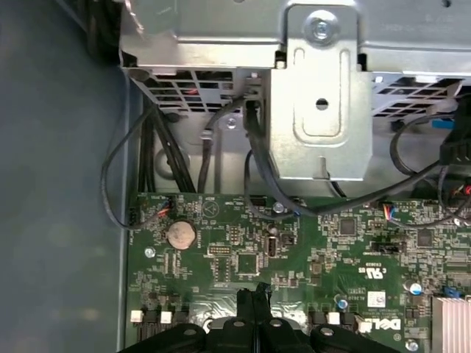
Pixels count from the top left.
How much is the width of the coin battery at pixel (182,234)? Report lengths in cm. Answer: About 2 cm.
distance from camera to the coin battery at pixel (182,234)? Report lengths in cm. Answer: Somewhere near 21 cm.
